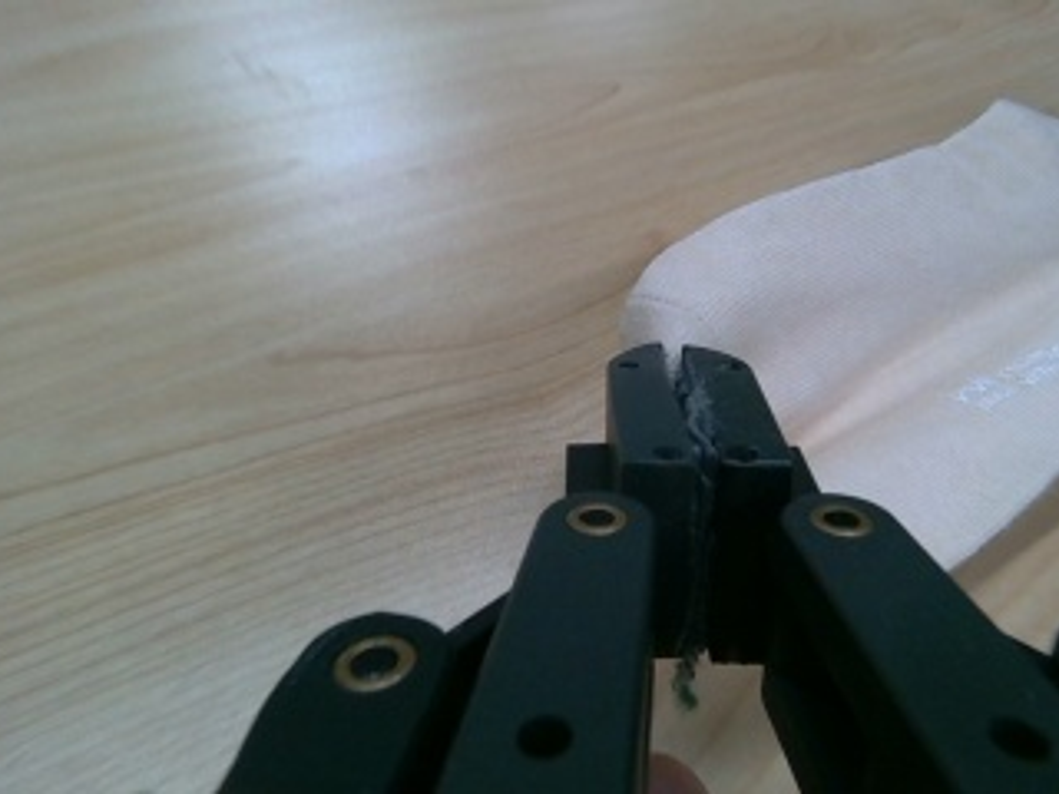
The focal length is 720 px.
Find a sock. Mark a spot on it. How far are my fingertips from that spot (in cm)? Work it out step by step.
Where the fingertips would meet: at (663, 445), depth ≈ 11.4 cm
Sock: at (961, 302), depth ≈ 15.7 cm
Ahead = object depth − fingertip depth = 15.7 − 11.4 = 4.3 cm
Right of the fingertips ≈ 6.9 cm
Down from the fingertips ≈ -2.8 cm
Total distance = √(ahead² + right² + down²) = √(4.3² + 6.9² + (-2.8)²) = 8.6 cm
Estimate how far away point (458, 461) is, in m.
0.143
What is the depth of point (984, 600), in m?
0.143
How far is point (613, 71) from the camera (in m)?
0.229
